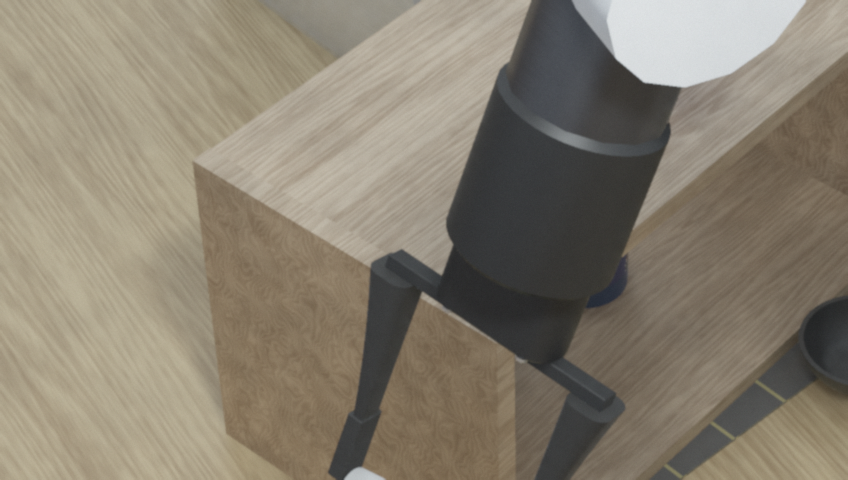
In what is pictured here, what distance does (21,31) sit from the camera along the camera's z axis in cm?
181.3

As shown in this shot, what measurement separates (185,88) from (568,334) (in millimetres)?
902

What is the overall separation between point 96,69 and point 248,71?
0.109m

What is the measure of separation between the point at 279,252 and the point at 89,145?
0.400 m

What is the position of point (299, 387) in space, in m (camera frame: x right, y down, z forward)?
(-0.071, 0.084, 1.419)

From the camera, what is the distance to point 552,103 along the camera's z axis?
0.836 m

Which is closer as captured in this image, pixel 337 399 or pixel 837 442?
pixel 337 399

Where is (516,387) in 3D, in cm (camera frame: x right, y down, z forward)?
(5.6, 9.0, 151.6)

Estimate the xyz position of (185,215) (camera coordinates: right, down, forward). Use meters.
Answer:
(-0.159, -0.016, 1.660)

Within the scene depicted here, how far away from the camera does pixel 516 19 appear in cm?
144.8

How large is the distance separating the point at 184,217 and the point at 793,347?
0.412m

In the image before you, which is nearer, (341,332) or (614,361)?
(341,332)

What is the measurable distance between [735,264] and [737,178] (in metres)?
0.083

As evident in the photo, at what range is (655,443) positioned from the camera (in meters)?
1.479

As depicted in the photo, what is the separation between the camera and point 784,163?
166.0 centimetres

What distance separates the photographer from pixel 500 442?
1304 millimetres

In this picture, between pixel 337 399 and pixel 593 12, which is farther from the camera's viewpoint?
pixel 337 399

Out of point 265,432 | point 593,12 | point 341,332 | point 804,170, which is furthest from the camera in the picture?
point 804,170

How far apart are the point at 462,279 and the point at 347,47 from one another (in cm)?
85.1

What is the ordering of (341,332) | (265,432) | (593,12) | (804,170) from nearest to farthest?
(593,12) → (341,332) → (265,432) → (804,170)

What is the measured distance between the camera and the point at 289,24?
1.809 meters

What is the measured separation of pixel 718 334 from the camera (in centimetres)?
154.4

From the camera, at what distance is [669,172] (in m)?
1.346
